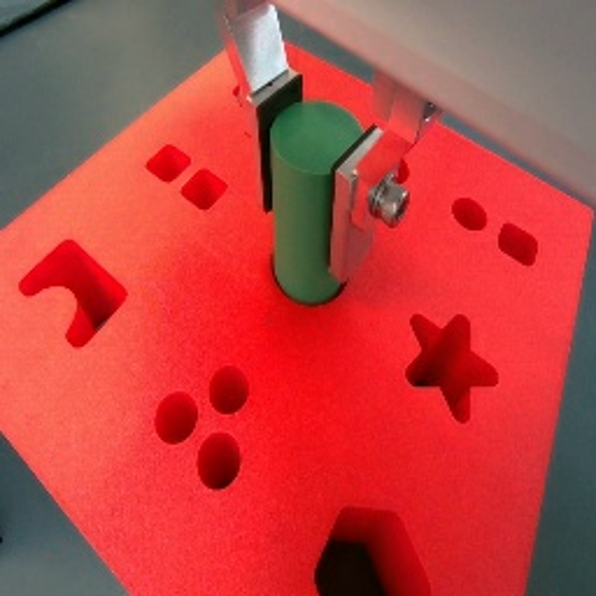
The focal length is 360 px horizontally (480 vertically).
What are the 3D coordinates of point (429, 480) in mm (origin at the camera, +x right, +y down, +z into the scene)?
(48, 48, 126)

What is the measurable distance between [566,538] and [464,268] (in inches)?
4.14

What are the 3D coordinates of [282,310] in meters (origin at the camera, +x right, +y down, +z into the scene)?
(-0.004, 0.004, 0.154)

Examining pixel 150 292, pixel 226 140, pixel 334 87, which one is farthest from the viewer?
pixel 334 87

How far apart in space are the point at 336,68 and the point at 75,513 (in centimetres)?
22.8

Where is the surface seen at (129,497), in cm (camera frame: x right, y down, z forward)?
(-5.3, 4.9, 11.8)

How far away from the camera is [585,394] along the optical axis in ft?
0.66

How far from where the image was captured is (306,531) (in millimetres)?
117

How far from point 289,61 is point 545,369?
19.6 cm

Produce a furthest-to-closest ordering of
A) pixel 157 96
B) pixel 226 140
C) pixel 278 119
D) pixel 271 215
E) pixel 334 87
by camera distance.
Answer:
pixel 157 96 > pixel 334 87 > pixel 226 140 > pixel 271 215 > pixel 278 119

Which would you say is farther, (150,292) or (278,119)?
(150,292)

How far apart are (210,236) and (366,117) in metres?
0.11

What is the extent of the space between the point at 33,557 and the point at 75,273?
0.09m

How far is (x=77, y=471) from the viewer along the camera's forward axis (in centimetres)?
12.0

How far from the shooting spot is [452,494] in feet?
0.41

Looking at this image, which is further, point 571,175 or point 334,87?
point 334,87

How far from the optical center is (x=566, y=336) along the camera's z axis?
0.511 ft

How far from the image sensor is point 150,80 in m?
0.31

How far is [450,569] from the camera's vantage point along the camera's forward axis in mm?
114

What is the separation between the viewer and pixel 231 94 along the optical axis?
22.0 cm

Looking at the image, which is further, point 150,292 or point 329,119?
point 150,292

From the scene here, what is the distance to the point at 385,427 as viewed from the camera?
134mm

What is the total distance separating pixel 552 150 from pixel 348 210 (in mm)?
63
